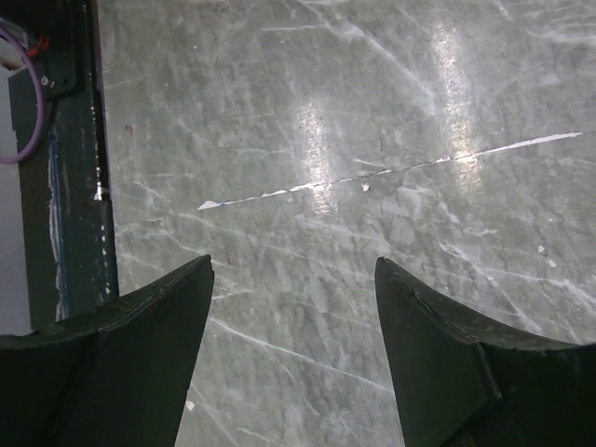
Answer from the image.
In this picture, how far from the camera is the surface at (372, 288) (cm)? Reply in plain English.

The surface at (372, 288) has a depth from the camera of 26.9 centimetres.

the depth at the surface at (112, 107) (cm)? Reply in plain English.

The z-distance from the camera to the surface at (112, 107) is 37.2 centimetres.

Depth estimate for the surface at (145, 65), please. Measure in cm. Reply in plain English.

Relative to the camera, the surface at (145, 65) sits at a depth of 35.7 centimetres.

